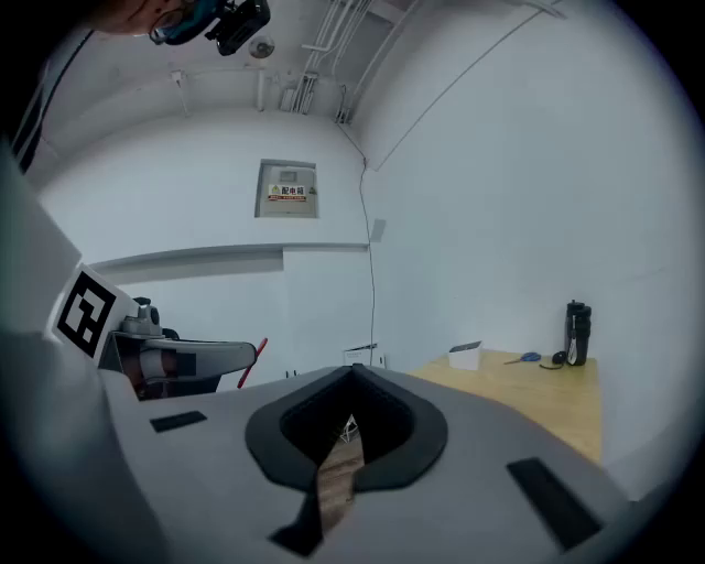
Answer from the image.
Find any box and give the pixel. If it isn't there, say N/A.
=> <465, 354>
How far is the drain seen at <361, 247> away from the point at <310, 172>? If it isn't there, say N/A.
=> N/A
